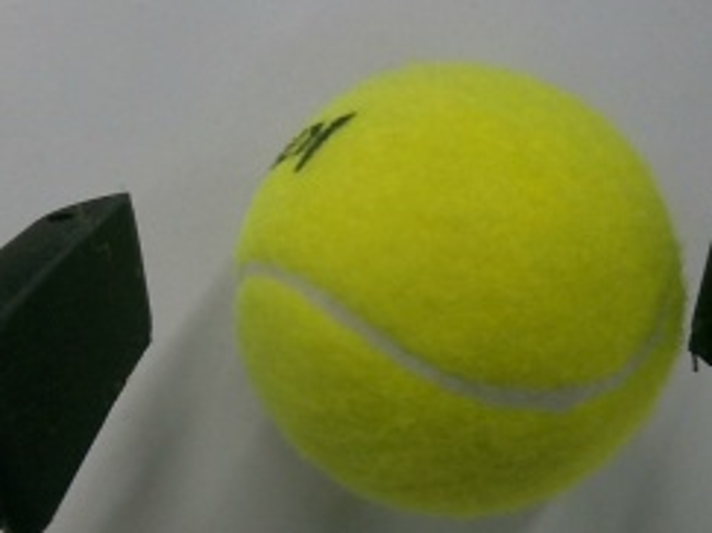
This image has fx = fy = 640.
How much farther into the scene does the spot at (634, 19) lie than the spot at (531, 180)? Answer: 0.082m
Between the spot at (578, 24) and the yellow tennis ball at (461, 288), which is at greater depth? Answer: the spot at (578, 24)
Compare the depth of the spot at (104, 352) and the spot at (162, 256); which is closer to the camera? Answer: the spot at (104, 352)
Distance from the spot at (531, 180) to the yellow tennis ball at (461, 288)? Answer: 0.015m
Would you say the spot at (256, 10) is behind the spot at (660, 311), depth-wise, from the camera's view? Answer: yes
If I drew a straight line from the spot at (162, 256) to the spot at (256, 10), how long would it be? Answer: 0.060m
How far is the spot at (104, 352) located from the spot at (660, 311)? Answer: 0.071m
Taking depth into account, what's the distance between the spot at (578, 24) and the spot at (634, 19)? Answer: 0.015m
